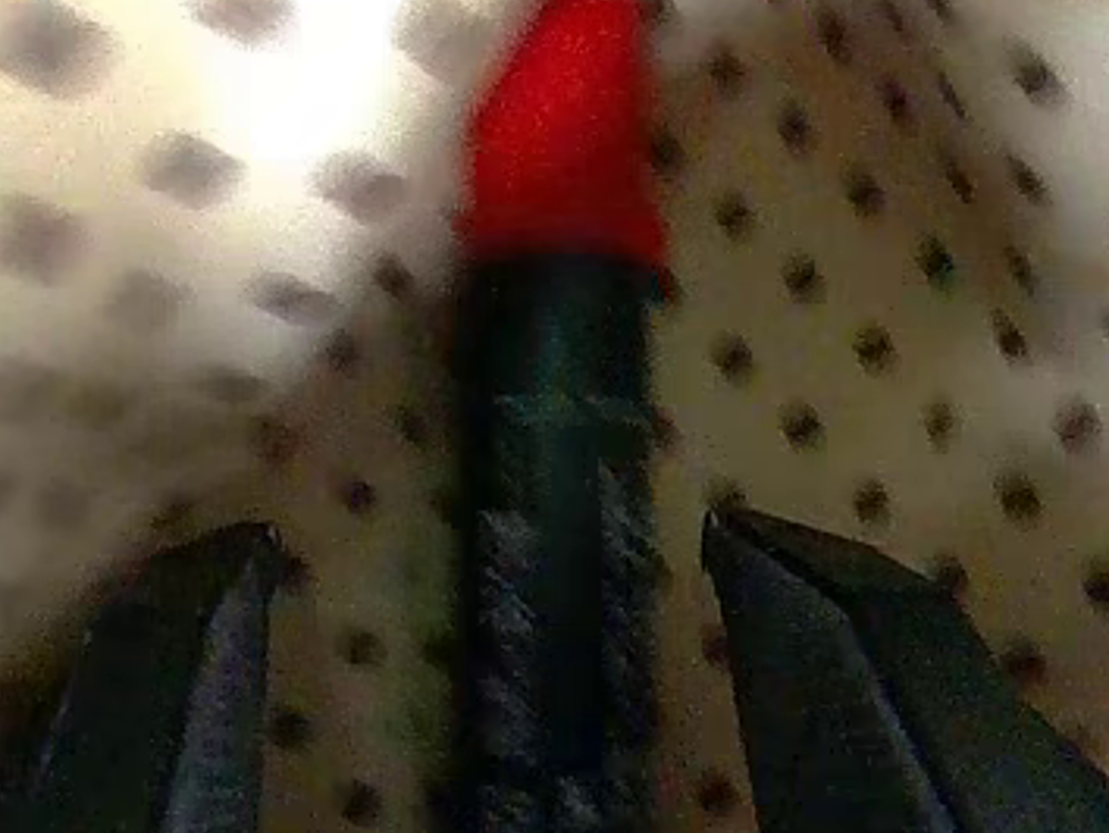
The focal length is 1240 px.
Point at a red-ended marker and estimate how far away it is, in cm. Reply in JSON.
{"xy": [552, 643], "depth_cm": 10.1}
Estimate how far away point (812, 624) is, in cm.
8.2
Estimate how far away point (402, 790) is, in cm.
10.7
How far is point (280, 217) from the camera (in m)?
0.084
